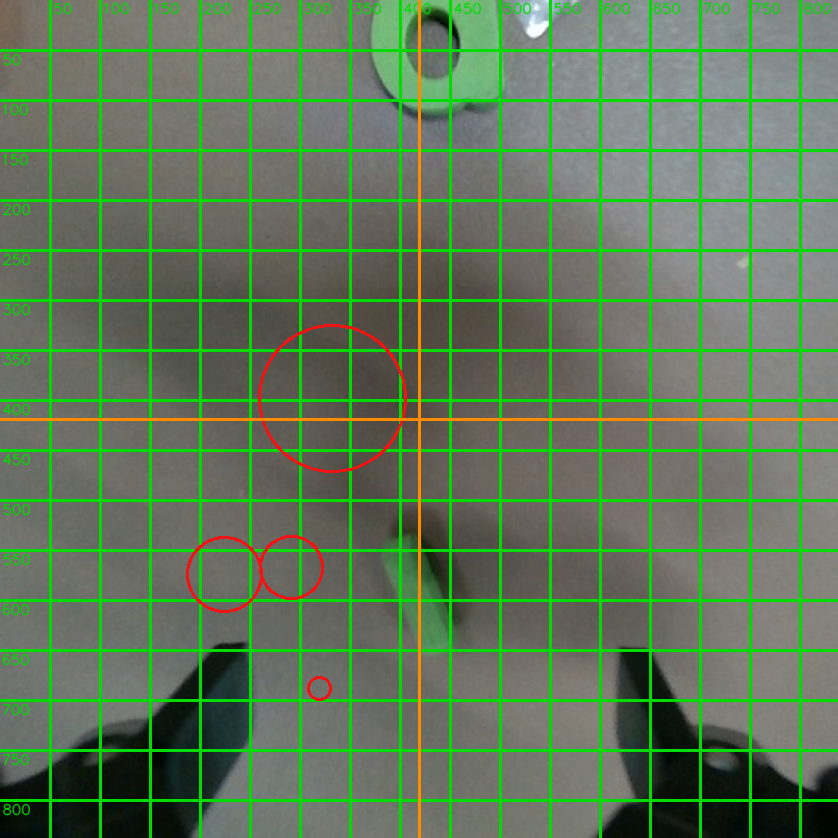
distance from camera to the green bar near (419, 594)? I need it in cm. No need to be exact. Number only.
17

